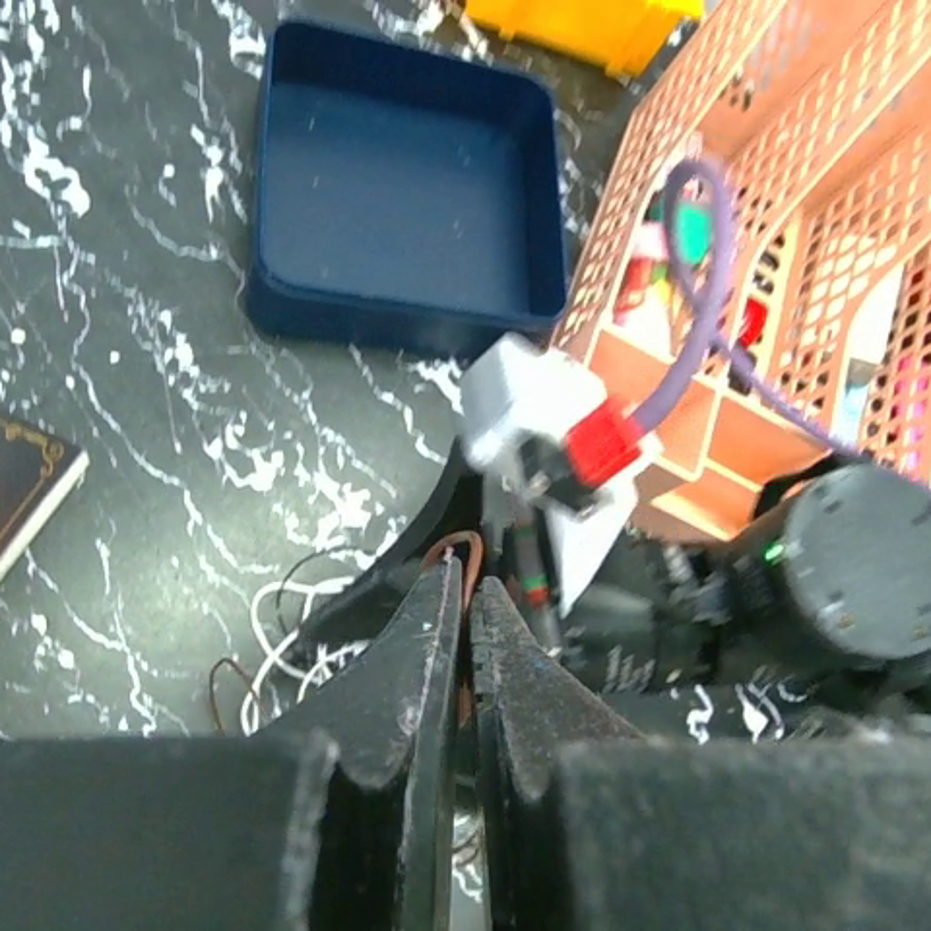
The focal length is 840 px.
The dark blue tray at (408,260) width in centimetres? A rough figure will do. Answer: 19 cm
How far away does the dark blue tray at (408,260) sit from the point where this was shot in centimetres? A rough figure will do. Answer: 54 cm
